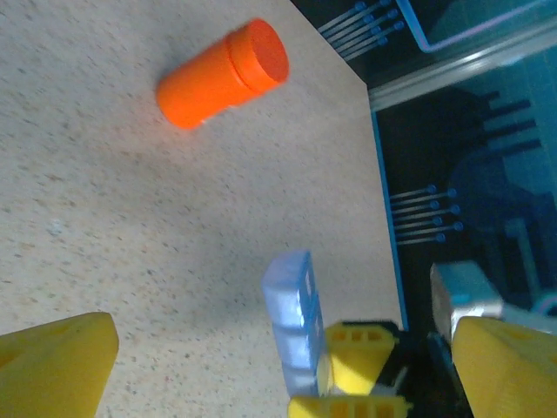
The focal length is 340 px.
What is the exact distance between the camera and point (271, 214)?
0.40 m

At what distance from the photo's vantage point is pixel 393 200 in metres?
0.80

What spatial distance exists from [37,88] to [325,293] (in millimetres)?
381

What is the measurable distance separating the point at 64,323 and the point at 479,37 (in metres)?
0.84

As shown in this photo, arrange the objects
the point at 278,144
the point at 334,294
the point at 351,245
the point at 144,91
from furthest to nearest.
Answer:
the point at 351,245 → the point at 334,294 → the point at 278,144 → the point at 144,91

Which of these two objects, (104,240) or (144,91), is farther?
(144,91)

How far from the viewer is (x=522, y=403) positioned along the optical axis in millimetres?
66

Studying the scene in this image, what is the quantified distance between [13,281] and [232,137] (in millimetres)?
239

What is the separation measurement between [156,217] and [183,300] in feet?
0.23

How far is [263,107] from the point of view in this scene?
430 mm

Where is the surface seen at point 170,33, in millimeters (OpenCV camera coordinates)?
(-105, -169, 325)

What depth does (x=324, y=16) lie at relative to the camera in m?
0.60

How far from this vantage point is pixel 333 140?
58.9cm

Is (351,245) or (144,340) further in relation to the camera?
(351,245)

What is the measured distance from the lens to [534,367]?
63 millimetres

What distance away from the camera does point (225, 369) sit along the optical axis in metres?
0.30

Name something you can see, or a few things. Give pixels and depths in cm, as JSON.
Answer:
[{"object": "pill box", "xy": [291, 318], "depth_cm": 17.2}, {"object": "orange bottle", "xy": [222, 76], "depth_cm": 25.2}]

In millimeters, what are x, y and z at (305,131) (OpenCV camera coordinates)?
(42, -117, 513)
